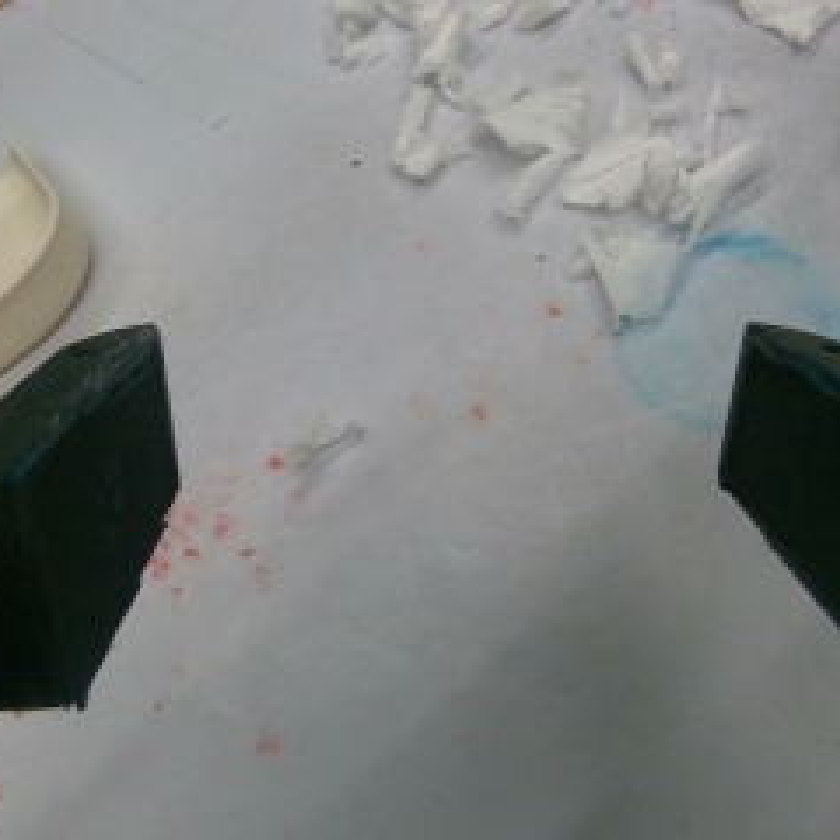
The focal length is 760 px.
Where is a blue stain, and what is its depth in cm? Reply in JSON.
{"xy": [747, 281], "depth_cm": 15.7}
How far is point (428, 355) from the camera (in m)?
0.171
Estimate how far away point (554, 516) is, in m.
0.142
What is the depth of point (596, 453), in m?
0.146
